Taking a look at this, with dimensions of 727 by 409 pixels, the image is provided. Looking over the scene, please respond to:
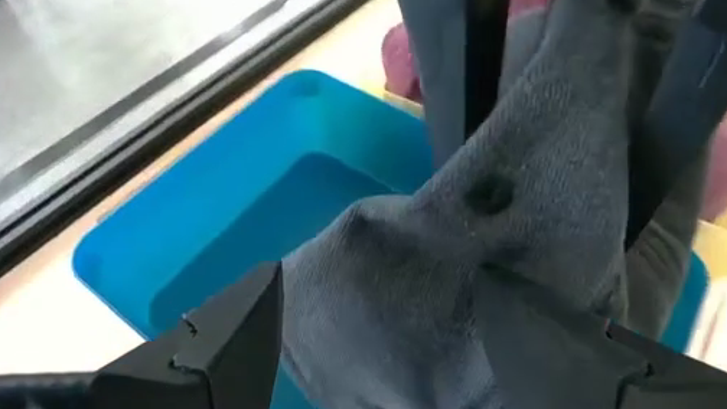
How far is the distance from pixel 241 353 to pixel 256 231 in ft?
0.80

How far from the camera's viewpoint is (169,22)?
2.06m

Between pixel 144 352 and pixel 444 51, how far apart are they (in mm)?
79

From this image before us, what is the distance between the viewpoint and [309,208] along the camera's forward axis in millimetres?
323

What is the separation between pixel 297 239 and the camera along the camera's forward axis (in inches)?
12.13

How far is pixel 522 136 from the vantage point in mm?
96

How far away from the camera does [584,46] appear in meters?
0.10

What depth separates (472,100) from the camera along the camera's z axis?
10.3 cm

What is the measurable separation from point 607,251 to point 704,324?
0.24 meters

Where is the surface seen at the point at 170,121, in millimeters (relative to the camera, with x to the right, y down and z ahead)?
(-148, -64, 352)

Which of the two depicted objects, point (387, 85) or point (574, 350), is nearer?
point (574, 350)

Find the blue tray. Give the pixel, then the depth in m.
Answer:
(211, 228), 0.308 m

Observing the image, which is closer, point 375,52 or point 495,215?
point 495,215

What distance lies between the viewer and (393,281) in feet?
0.35

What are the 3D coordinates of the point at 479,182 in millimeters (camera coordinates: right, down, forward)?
(24, -5, 99)

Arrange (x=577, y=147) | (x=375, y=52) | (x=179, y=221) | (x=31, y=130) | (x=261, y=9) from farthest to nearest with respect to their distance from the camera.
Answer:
(x=261, y=9), (x=31, y=130), (x=375, y=52), (x=179, y=221), (x=577, y=147)

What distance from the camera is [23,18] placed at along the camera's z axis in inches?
81.63

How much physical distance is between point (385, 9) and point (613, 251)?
424mm
